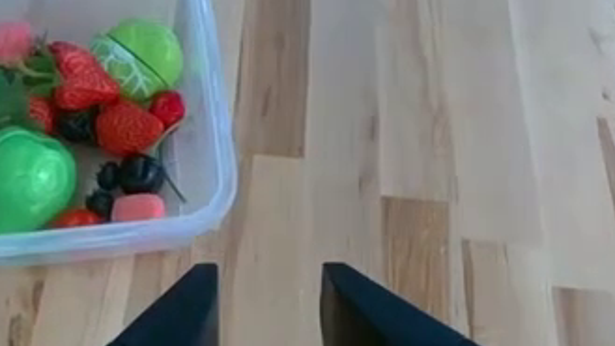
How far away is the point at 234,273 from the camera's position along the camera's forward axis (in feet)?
1.05

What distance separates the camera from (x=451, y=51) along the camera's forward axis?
420 mm

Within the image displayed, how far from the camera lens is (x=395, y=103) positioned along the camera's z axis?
0.39 metres

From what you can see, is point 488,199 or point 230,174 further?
point 488,199

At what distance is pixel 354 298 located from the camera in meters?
0.09

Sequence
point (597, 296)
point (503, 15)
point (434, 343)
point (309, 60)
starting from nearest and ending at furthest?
point (434, 343)
point (597, 296)
point (309, 60)
point (503, 15)

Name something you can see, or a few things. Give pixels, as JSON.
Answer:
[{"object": "clear tupperware", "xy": [42, 109]}]

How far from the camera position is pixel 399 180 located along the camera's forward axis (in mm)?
365

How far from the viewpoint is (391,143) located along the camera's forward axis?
1.237ft

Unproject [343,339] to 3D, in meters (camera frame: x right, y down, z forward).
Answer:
(0.005, 0.025, 0.091)

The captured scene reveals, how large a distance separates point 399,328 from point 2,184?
10.06 inches

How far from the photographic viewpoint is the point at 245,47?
397mm

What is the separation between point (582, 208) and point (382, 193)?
11.6 cm

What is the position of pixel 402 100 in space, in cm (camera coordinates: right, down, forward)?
(5.8, -4.5, 39.4)

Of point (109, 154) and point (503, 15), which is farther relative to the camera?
point (503, 15)

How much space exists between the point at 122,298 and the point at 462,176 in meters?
0.21

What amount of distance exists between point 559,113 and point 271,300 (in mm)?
222

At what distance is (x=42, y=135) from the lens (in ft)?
0.98
